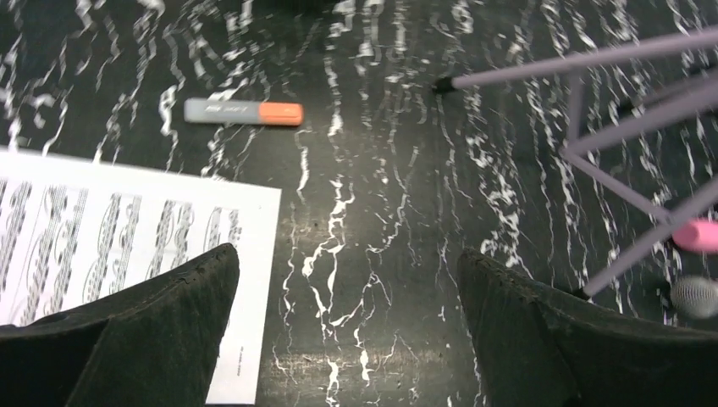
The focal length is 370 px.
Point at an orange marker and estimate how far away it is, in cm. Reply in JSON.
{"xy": [238, 112], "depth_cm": 37.9}
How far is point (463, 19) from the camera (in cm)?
49.9
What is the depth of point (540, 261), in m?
0.46
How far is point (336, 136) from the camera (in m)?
0.42
